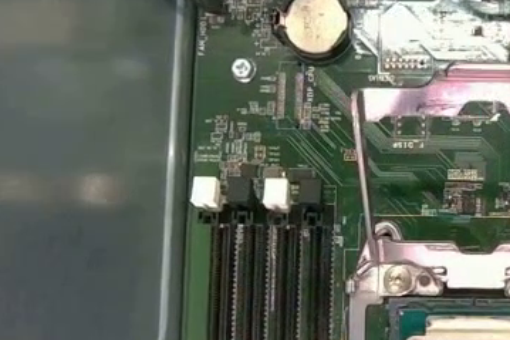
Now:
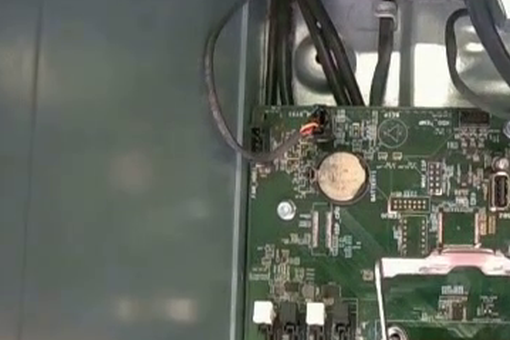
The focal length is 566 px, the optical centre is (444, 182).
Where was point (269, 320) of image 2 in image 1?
[213, 205]
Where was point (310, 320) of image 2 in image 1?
[269, 202]
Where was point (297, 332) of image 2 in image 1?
[253, 222]
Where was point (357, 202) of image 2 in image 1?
[337, 60]
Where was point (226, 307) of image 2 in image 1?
[160, 193]
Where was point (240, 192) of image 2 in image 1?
[183, 48]
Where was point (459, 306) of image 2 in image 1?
[471, 196]
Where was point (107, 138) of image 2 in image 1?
out of view
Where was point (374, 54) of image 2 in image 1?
out of view
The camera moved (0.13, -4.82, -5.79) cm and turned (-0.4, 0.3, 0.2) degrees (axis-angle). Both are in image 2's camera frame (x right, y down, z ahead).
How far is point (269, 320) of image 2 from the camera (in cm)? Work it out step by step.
Match in image 1: (213, 205)
Lens distortion: small
Without the rotation = (213, 205) rotated by (0.4, -0.3, -0.2) degrees = (210, 202)
Shift in y = 202 − 320 = -118 px
Pixels from centre = 202 − 182 = 20 px
Depth = (focal length × move down − pixels from centre × move ahead) ÷ shift = (566 × (-4.82) − 20 × (-5.79)) ÷ (-118) = (-2728.12 − (-115.8)) ÷ (-118) = -2612.32 ÷ (-118) = 22.1 cm
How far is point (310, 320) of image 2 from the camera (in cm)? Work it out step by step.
Match in image 1: (269, 202)
Lens distortion: small
Without the rotation = (269, 202) rotated by (0.4, -0.3, -0.2) degrees = (266, 199)
Shift in y = 199 − 320 = -121 px
Pixels from centre = 199 − 182 = 17 px
Depth = (focal length × move down − pixels from centre × move ahead) ÷ shift = (566 × (-4.82) − 17 × (-5.79)) ÷ (-121) = (-2728.12 − (-98.43)) ÷ (-121) = -2629.69 ÷ (-121) = 21.7 cm
